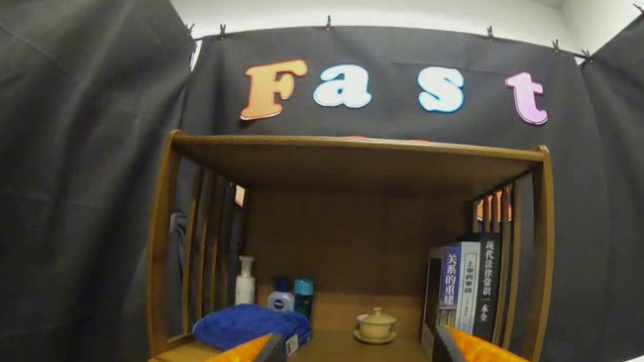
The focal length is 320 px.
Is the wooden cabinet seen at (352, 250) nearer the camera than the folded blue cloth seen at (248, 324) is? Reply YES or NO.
NO
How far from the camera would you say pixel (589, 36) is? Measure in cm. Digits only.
158.4
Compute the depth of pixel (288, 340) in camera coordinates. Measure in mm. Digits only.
545
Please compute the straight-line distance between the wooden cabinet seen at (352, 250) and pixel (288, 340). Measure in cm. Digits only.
32.4
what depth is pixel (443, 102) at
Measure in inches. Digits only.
55.9
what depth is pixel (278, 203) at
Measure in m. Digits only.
0.864
